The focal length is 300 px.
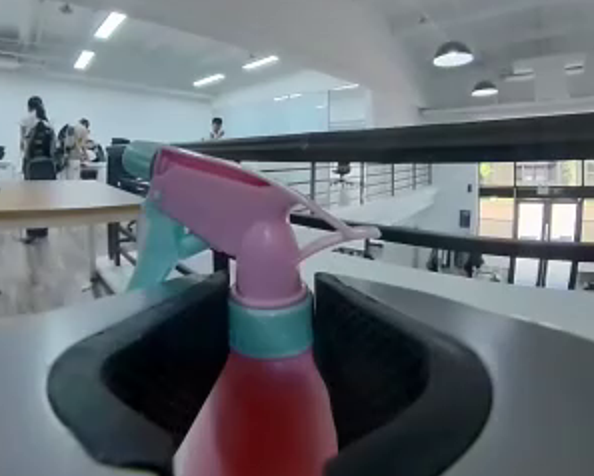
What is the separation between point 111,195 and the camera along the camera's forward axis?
140.3 cm

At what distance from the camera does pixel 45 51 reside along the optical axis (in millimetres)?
4694

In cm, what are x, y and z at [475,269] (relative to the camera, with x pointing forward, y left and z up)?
(727.3, -435.7, -96.4)

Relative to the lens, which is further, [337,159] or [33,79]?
[33,79]

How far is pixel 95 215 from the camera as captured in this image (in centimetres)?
110.7

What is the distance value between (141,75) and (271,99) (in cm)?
317.7

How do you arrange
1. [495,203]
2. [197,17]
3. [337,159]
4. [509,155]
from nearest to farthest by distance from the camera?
[509,155] < [337,159] < [197,17] < [495,203]

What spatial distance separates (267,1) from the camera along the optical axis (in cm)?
289.4

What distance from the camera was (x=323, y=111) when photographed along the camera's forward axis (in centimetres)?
600.3

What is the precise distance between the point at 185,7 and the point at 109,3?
0.787 meters

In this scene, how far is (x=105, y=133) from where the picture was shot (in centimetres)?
642.0

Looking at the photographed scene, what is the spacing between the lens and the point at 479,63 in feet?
18.260

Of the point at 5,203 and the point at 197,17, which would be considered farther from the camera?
the point at 197,17

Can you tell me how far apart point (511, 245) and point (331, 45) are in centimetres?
442.9

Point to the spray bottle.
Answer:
(245, 425)

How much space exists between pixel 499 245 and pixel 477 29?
252.11 inches

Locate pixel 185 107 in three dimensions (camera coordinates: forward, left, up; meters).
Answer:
(7.087, 2.978, 3.316)

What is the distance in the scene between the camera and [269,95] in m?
6.270
